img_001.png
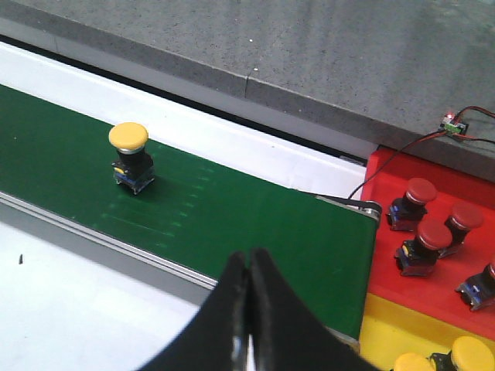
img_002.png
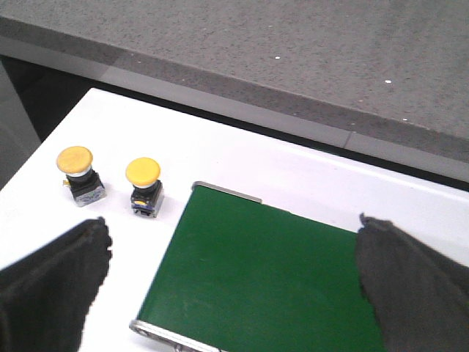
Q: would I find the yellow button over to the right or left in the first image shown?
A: left
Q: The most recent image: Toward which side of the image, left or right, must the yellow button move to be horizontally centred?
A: right
